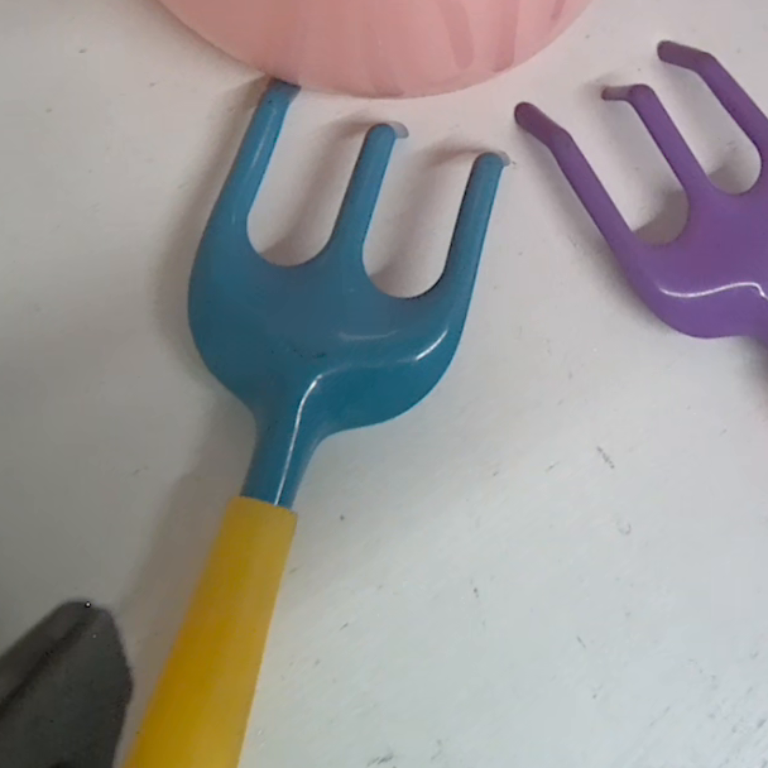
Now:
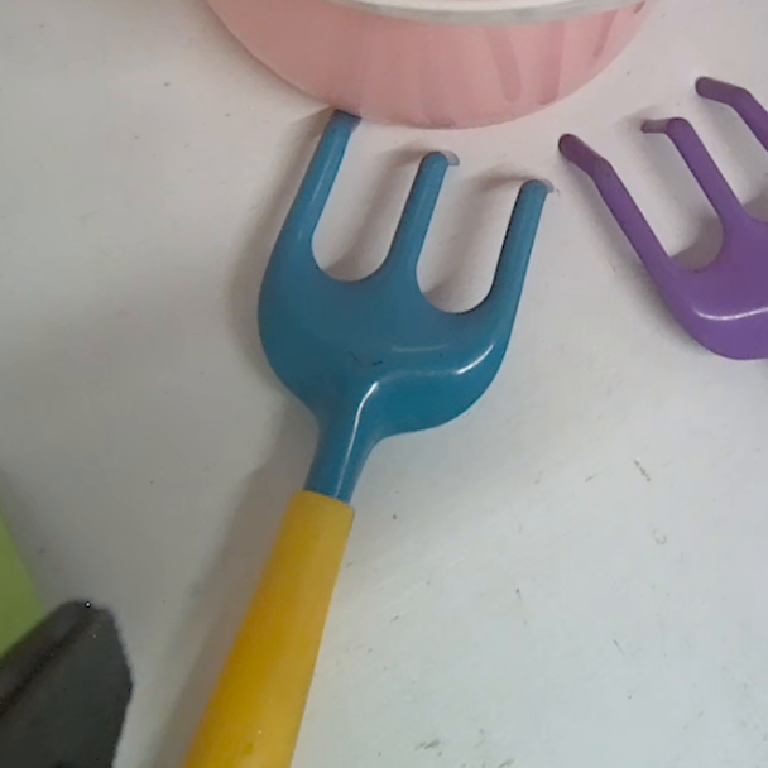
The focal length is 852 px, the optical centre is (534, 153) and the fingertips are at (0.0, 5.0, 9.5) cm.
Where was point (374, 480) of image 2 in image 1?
[318, 481]
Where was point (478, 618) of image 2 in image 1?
[433, 621]
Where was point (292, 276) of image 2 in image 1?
[226, 261]
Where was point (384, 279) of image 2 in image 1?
[327, 263]
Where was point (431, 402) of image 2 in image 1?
[379, 394]
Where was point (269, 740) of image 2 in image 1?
out of view
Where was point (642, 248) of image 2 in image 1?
[603, 223]
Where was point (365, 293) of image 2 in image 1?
[307, 278]
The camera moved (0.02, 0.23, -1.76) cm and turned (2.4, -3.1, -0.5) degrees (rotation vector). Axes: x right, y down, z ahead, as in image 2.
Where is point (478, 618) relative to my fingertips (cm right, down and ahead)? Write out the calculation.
In image 1: (433, 621)
Lens distortion: small
Without the rotation = (433, 621) rotated by (-2.4, 3.1, 0.5) degrees = (473, 665)
Disparity in y = 665 - 618 = 47 px
Pixels from centre = 665 - 153 = 512 px
Depth = (focal length * move down - pixels from centre * move ahead) / disparity = (852 * 0.23 - 512 * (-1.76)) / 47 = (195.96 - (-901.12)) / 47 = 1097.08 / 47 = 23.3 cm
Right of the camera ≈ -1.5 cm
Down from the camera ≈ 11.9 cm
Offset = (right, down, depth) - fingertips = (-1.5, 11.9, 23.3) - (0.0, 5.0, 9.5) = (-1.5, 6.9, 13.8) cm
Between the fingers? no
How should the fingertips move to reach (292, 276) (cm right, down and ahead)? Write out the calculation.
In image 1: (226, 261)
Lens distortion: small
Without the rotation = (226, 261) rotated by (-2.4, 3.1, 0.5) degrees = (274, 293)
Disparity in x = 274 - 292 = -18 px
Pixels from centre = 274 - 534 = -260 px
Depth = (focal length * move right - pixels from centre * move ahead) / disparity = (852 * 0.02 - (-260) * (-1.76)) / (-18) = (17.04 - 457.6) / (-18) = -440.56 / (-18) = 24.5 cm
Right of the camera ≈ -7.0 cm
Down from the camera ≈ 3.3 cm
Offset = (right, down, depth) - fingertips = (-7.0, 3.3, 24.5) - (0.0, 5.0, 9.5) = (-7.0, -1.7, 15.0) cm
Between the fingers? no
